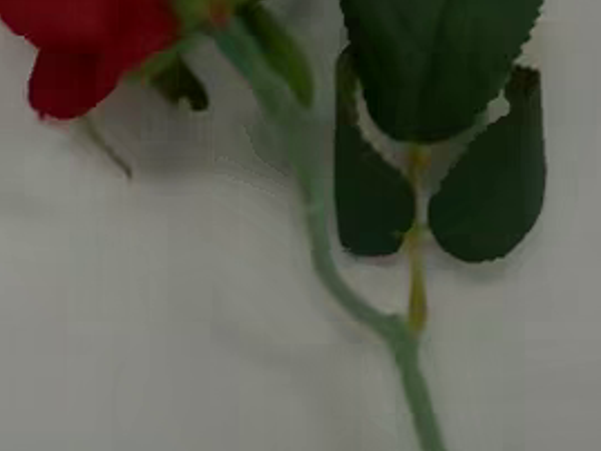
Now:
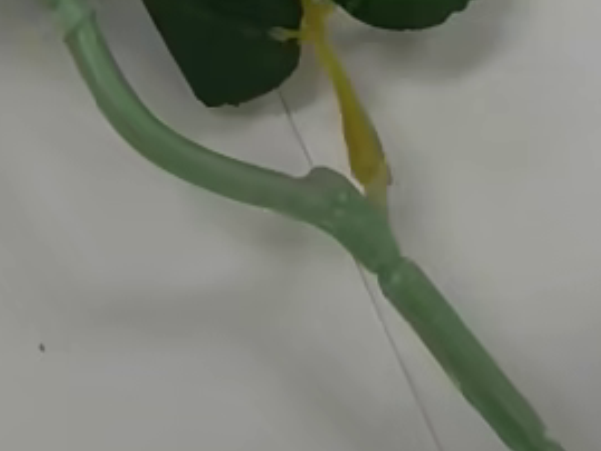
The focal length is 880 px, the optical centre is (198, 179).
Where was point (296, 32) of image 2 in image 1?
[403, 234]
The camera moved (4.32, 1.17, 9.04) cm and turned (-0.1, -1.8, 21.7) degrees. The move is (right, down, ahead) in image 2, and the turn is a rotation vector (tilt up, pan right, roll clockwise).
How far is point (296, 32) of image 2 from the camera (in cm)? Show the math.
Same point in image 1: (403, 234)
Lens distortion: small
Without the rotation = (403, 234) rotated by (0.1, 1.8, -21.7) degrees = (437, 147)
Parallax in x = 437 - 296 = 141 px
Pixels from centre = 437 - 198 = 239 px
Depth = (focal length * move right - pixels from centre * move ahead) / parallax = (880 * 4.32 - 239 * 9.04) / 141 = (3801.6 - 2160.56) / 141 = 1641.04 / 141 = 11.6 cm
